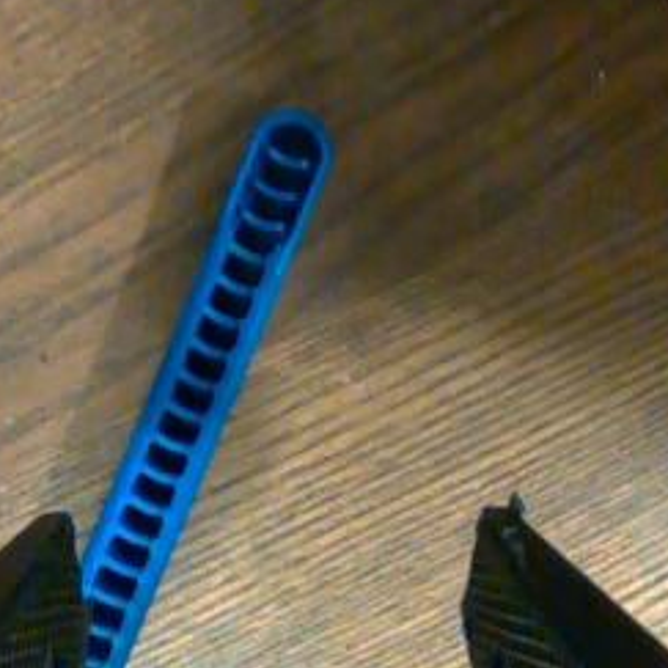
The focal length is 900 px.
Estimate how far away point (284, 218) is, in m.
0.121
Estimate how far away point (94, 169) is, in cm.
12.6
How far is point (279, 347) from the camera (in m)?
0.126
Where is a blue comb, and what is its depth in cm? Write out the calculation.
Pixel: (284, 171)
Endpoints: (147, 406), (218, 434)
Size in pixels = sqrt((218 - 147)^2 + (434 - 406)^2) = 76 px
Physical size: about 1.0 cm
Depth = focal length * physical size / size in pixels = 900 * 1.0 / 76 = 11.8 cm
